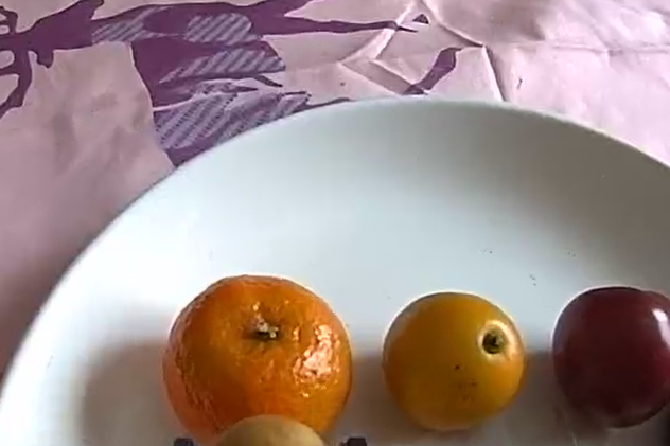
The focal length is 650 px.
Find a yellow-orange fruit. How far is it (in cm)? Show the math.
Location: (452, 359)
Endpoints: (384, 372), (525, 349)
Apparent size = √((525 - 384)² + (372 - 349)²) = 143 px
Real size ≈ 3.5 cm
Depth = focal length × real size / apparent size = 650 × 3.5 / 143 = 15.9 cm
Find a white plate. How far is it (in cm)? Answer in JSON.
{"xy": [369, 166], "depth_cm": 19.7}
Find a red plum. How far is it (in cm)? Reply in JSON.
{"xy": [622, 353], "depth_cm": 14.7}
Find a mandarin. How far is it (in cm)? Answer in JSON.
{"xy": [259, 359], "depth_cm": 14.3}
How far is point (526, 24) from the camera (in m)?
0.269
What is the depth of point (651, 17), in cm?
28.8
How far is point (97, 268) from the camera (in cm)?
16.3
